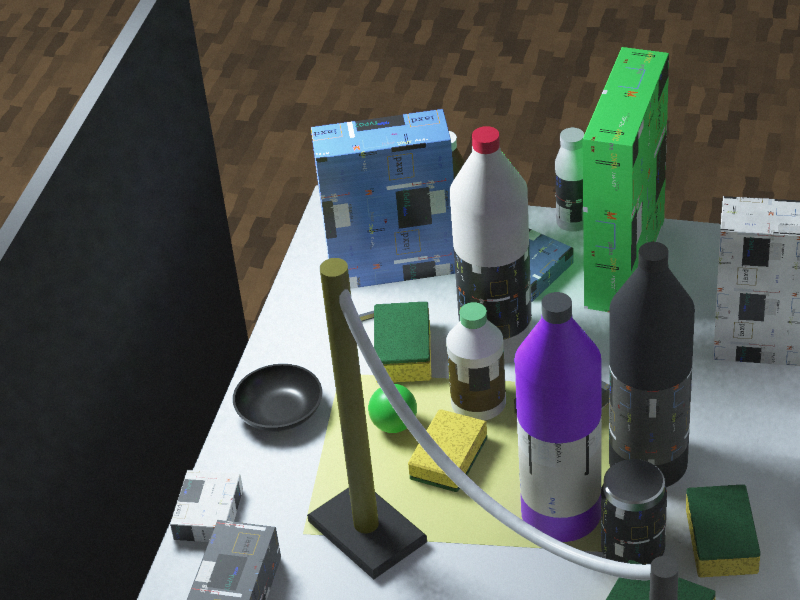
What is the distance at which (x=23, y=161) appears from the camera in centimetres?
383.2

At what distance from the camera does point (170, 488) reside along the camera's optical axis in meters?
2.487

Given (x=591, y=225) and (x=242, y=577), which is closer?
(x=242, y=577)

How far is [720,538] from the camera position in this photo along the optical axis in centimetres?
195.1

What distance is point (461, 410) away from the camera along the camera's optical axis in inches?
84.62

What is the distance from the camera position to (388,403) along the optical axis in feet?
6.921

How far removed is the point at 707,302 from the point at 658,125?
22.7cm

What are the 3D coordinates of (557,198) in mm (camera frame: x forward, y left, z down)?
(2373, -202, -130)

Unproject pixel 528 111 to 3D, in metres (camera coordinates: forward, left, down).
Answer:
(3.834, -0.266, -0.390)

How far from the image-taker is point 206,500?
205.4 cm

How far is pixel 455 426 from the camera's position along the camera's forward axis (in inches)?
83.01

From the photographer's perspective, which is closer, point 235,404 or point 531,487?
point 531,487

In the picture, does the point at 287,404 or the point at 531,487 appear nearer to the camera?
the point at 531,487

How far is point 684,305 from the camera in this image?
6.253 feet

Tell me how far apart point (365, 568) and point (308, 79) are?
2136 mm

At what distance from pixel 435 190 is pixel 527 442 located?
44.0cm

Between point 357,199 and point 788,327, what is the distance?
0.534 metres
